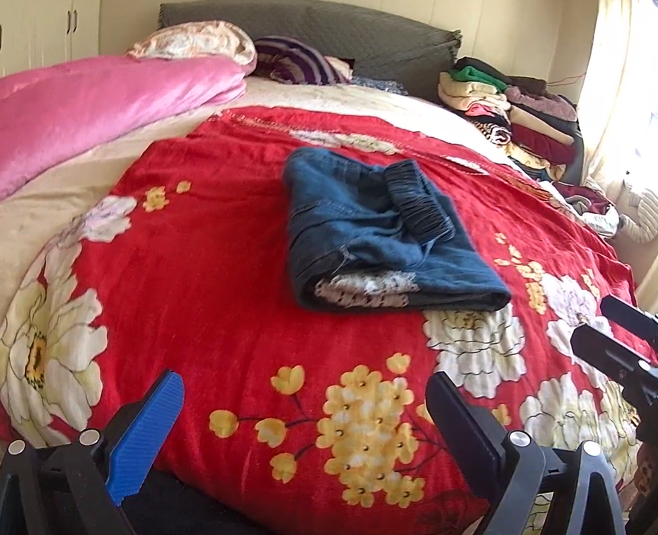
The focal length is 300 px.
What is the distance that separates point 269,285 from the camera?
215 millimetres

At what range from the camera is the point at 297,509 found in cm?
12.6

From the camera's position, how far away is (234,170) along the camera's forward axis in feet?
1.111

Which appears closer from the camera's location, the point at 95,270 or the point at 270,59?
the point at 95,270

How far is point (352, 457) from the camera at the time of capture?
14.5cm

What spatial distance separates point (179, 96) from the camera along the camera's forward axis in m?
0.591

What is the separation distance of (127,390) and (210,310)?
0.078 m

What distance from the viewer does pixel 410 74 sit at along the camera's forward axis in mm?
1730

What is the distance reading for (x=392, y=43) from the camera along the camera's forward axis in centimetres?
161.1

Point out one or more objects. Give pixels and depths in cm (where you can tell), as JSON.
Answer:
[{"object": "pants", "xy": [381, 233]}, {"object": "red flowered blanket", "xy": [219, 272], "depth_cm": 21.4}]

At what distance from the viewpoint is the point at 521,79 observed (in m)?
1.393

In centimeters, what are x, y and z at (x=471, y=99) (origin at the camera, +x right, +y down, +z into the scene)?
(85.1, -99.4, 142.6)

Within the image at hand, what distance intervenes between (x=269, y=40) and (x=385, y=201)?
5.476 feet

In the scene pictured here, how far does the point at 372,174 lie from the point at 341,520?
11.01 inches

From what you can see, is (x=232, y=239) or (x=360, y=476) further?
(x=232, y=239)

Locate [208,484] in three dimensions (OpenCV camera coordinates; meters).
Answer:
(-0.066, 0.120, 0.126)

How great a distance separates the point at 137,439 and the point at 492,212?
1.608 feet

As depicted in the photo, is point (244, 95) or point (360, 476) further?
point (244, 95)
